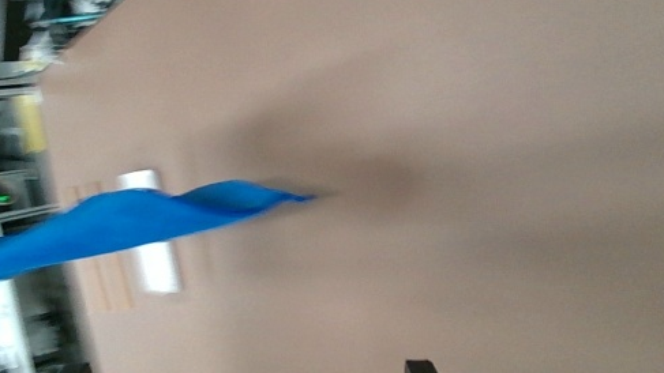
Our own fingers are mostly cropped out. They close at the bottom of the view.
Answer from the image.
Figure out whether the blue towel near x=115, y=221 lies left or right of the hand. Left.
